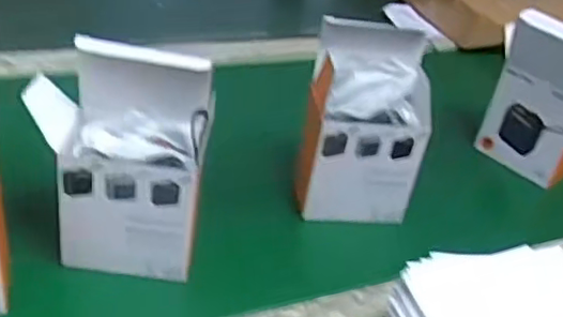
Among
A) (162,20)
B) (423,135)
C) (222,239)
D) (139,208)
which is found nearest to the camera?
(139,208)

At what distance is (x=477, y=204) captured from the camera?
79.2 centimetres

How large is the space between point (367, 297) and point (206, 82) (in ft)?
0.715

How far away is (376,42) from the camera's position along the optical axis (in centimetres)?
58.3

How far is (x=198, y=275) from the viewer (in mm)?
657

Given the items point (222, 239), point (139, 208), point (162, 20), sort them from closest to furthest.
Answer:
point (139, 208) < point (222, 239) < point (162, 20)

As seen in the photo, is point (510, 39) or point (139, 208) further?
point (510, 39)

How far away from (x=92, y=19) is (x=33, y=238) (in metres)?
0.566

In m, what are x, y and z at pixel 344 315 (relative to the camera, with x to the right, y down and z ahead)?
(0.050, 0.124, 0.531)

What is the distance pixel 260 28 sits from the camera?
1.104 meters

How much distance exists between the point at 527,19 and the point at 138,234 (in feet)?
1.387

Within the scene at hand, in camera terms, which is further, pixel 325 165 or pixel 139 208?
pixel 325 165

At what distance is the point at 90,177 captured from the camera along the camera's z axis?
1.605ft

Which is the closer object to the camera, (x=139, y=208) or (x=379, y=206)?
(x=139, y=208)

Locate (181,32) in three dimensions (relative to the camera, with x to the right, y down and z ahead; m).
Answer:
(-0.159, -0.200, 1.104)

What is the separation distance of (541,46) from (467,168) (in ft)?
0.584

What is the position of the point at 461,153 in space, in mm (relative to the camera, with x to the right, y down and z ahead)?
(210, -6, 784)

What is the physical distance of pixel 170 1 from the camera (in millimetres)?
1090

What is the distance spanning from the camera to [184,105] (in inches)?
19.85

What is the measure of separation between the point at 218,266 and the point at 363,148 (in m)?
0.189

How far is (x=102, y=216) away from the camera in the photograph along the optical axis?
513 millimetres

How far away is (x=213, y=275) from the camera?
0.662m

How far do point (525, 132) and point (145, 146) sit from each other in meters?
0.424
